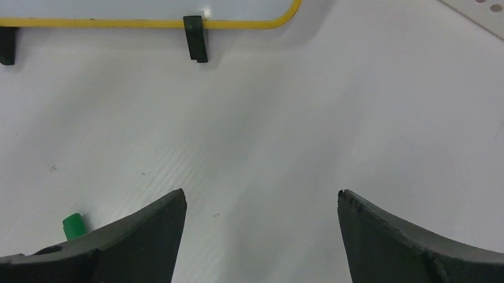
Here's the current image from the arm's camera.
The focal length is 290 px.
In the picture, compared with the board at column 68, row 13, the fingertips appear lower.
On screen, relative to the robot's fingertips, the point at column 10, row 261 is lower.
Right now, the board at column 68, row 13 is 0.190 m from the gripper tips.
